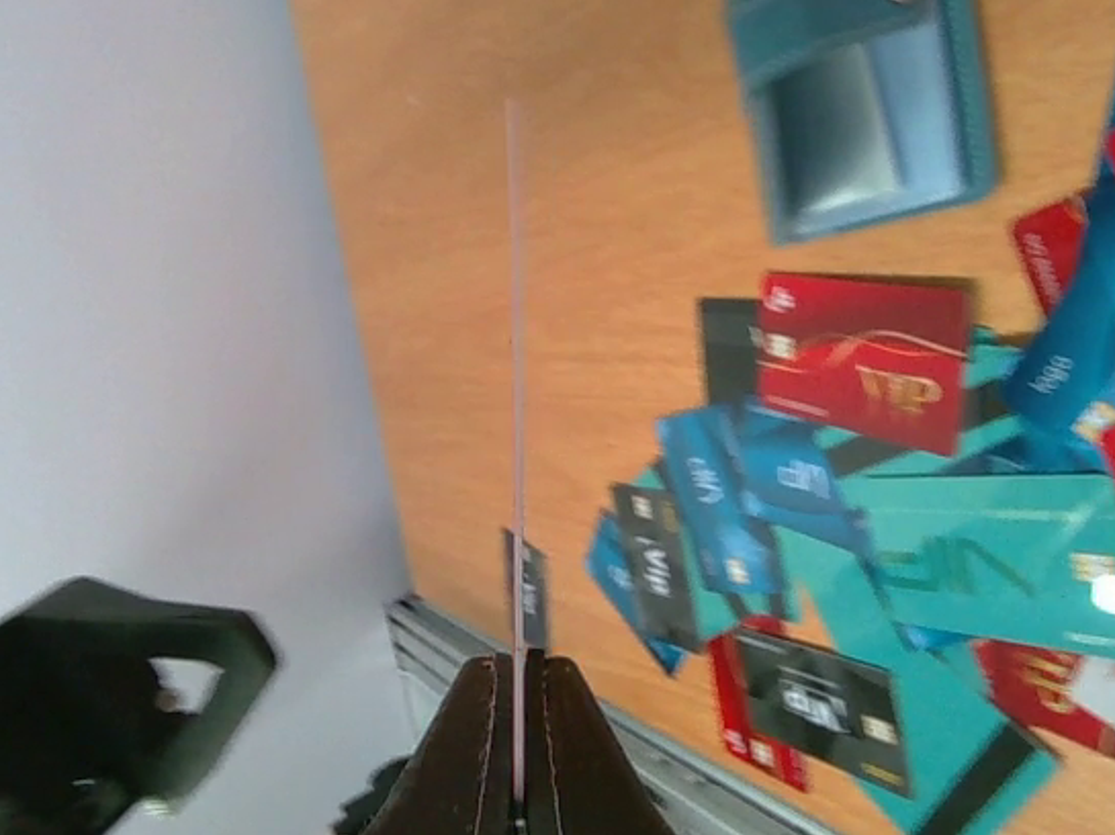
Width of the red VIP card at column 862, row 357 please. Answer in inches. Roughly 2.1 in.
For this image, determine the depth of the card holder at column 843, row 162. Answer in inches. Roughly 10.3 in.
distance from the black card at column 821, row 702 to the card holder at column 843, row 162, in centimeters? Roughly 22.2 cm.
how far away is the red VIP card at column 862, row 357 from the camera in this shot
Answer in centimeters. Roughly 28.2 cm.
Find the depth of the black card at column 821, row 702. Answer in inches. Roughly 13.4 in.
